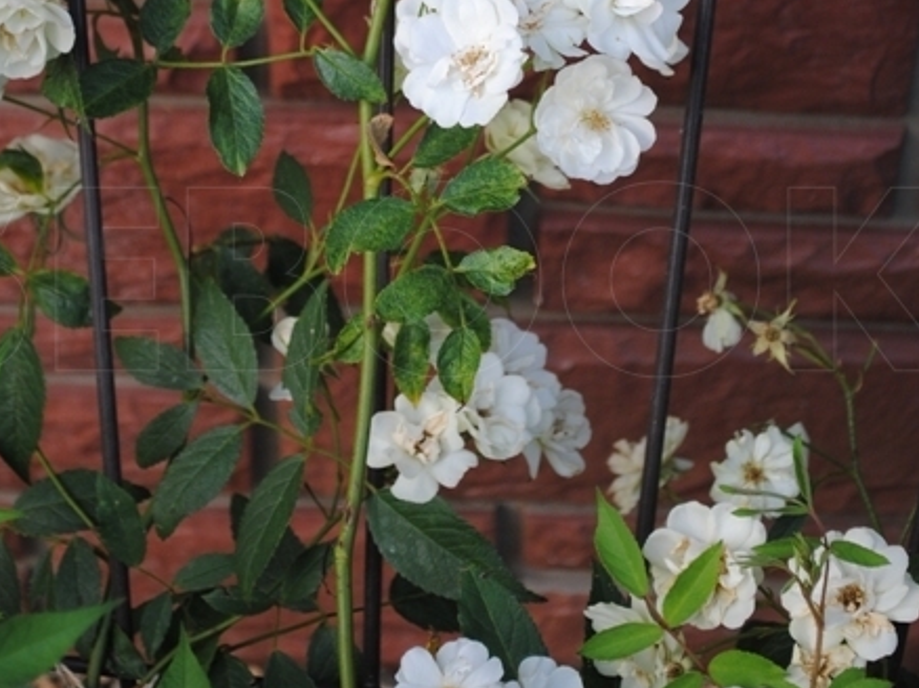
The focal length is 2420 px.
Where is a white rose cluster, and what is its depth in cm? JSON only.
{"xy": [542, 30], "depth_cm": 65.5}
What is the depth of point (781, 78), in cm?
94.8
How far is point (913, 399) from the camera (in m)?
1.005
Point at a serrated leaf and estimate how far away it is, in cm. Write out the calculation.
Location: (433, 546)
Edges: (368, 508), (527, 596)
Size in pixels = √((527 − 368)² + (596 − 508)²) = 182 px
Actual size ≈ 5.7 cm
Depth = focal length × actual size / size in pixels = 2420 × 5.7 / 182 = 75.8 cm
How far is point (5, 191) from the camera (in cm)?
83.3
